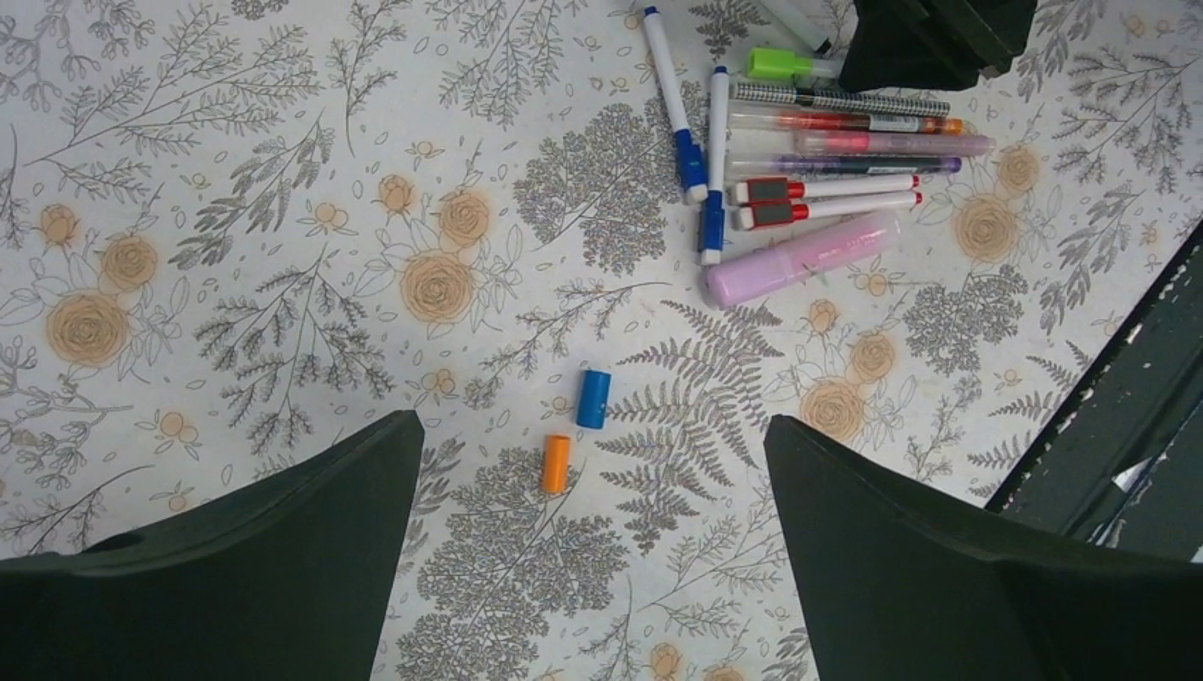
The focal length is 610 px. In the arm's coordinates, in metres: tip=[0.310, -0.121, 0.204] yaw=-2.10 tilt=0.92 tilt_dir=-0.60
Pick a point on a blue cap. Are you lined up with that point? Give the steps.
Blue cap: pixel (595, 386)
Spot straight below the gripper: (564, 396)
Offset right in the picture ≈ 0.016 m
Offset up in the picture ≈ 0.005 m
Picture right, in the arm's axes = (cos(yaw), sin(yaw)) = (cos(-2.10), sin(-2.10)) = (-0.505, -0.863)
Picture up, in the arm's axes = (-sin(yaw), cos(yaw)) = (0.863, -0.505)
Move = offset right × picture right + offset up × picture up = 0.016 × (-0.505, -0.863) + 0.005 × (0.863, -0.505) = (-0.004, -0.016) m
Target = tip + move = (0.310, -0.121) + (-0.004, -0.016) = (0.306, -0.137) m
Distance to move = √((-0.004)² + (-0.016)²) = 0.016 m
Lined up (within 0.02 m)? 0.016 < 0.02, so yes
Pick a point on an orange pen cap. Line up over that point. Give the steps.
Orange pen cap: pixel (558, 450)
Spot straight below the gripper: (564, 396)
Offset right in the picture ≈ -0.003 m
Offset up in the picture ≈ -0.030 m
Picture right, in the arm's axes = (cos(yaw), sin(yaw)) = (cos(-2.10), sin(-2.10)) = (-0.505, -0.863)
Picture up, in the arm's axes = (-sin(yaw), cos(yaw)) = (0.863, -0.505)
Move = offset right × picture right + offset up × picture up = -0.003 × (-0.505, -0.863) + (-0.030) × (0.863, -0.505) = (-0.024, 0.018) m
Target = tip + move = (0.310, -0.121) + (-0.024, 0.018) = (0.286, -0.103) m
Distance to move = √((-0.024)² + 0.018²) = 0.030 m
Lined up before the move (within 0.02 m)? 0.030 ≥ 0.02, so no
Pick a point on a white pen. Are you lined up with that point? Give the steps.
White pen: pixel (715, 149)
Spot straight below the gripper: (564, 396)
Offset right in the picture ≈ 0.082 m
Offset up in the picture ≈ 0.137 m
Picture right, in the arm's axes = (cos(yaw), sin(yaw)) = (cos(-2.10), sin(-2.10)) = (-0.505, -0.863)
Picture up, in the arm's axes = (-sin(yaw), cos(yaw)) = (0.863, -0.505)
Move = offset right × picture right + offset up × picture up = 0.082 × (-0.505, -0.863) + 0.137 × (0.863, -0.505) = (0.077, -0.140) m
Target = tip + move = (0.310, -0.121) + (0.077, -0.140) = (0.387, -0.261) m
Distance to move = √(0.077² + (-0.140)²) = 0.160 m
Lined up (within 0.02 m)? 0.160 ≥ 0.02, so no
